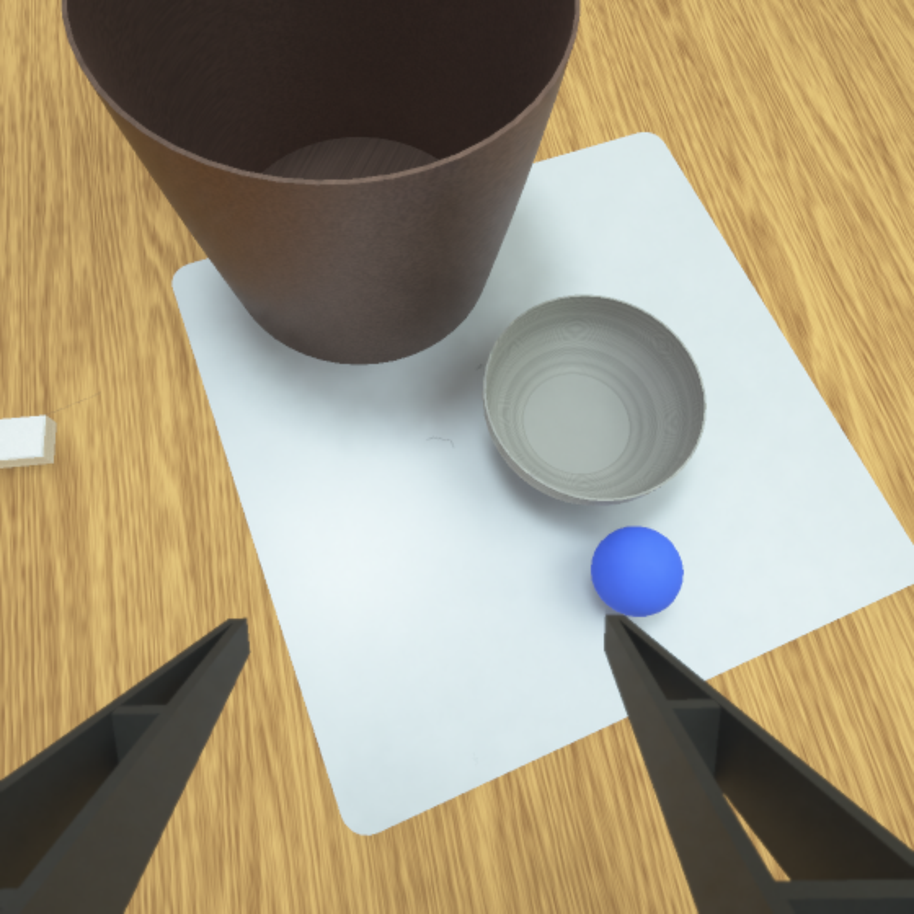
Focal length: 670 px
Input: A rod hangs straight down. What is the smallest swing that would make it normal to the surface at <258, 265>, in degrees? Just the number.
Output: 84
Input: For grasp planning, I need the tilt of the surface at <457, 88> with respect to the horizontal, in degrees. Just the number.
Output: 83
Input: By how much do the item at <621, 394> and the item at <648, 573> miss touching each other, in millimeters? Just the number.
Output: 11
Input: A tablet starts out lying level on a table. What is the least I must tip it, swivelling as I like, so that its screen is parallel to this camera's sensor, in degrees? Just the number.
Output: 19
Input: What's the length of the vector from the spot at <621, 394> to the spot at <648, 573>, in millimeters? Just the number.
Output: 104
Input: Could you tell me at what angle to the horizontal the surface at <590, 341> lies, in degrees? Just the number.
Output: 47
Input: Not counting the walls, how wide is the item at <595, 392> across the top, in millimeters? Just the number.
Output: 100
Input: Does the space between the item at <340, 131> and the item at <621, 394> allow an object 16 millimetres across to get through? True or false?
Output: True
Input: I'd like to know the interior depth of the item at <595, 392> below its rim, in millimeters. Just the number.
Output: 37
